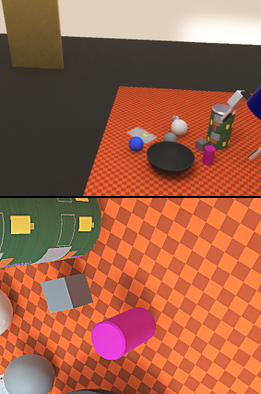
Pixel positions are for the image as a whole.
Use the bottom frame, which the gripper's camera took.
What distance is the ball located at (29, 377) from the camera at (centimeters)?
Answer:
31.8 centimeters
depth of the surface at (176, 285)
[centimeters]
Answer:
26.6 centimeters
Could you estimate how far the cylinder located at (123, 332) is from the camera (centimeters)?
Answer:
24.4 centimeters
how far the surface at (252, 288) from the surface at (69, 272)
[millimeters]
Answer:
158 millimeters
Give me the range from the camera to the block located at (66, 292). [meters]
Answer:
0.289 meters
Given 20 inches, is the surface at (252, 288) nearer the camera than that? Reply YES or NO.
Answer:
YES
